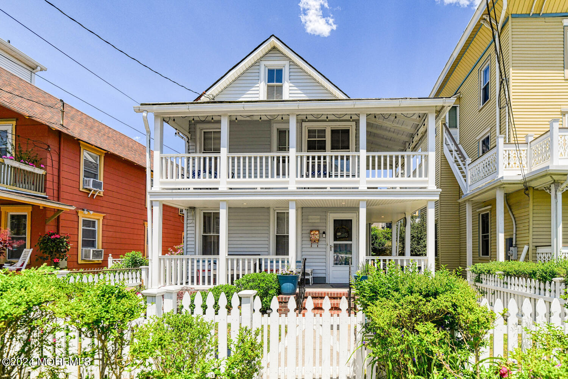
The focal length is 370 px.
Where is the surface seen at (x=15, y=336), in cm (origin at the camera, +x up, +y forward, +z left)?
(-124, 311, 228)

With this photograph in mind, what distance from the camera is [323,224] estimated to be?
13195 mm

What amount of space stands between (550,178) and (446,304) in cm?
873

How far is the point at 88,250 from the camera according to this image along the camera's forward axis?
15039 mm

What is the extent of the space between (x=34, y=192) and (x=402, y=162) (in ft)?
47.2

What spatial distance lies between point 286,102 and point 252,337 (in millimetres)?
7817

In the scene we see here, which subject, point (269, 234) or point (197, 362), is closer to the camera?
point (197, 362)

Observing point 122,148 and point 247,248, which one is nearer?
point 247,248

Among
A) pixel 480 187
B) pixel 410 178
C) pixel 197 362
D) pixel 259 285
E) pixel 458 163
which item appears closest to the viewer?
pixel 197 362

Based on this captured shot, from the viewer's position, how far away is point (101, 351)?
3.74 m

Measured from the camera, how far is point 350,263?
12805mm

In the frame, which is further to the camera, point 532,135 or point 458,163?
point 458,163

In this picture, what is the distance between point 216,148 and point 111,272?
5.43 meters

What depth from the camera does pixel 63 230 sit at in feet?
45.7

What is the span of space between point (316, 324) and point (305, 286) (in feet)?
22.8

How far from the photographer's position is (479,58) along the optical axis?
15.0 m

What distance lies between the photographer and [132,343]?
3.30 meters

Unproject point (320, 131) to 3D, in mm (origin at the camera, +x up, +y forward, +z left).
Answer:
(2086, 13250, -1320)

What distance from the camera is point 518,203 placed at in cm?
1217

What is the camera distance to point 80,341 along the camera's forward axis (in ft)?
13.2

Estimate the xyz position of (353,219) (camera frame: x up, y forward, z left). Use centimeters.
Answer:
(-106, 1310, -247)

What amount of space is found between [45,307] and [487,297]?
32.9ft

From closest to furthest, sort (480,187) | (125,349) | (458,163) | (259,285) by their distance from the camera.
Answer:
(125,349)
(259,285)
(480,187)
(458,163)
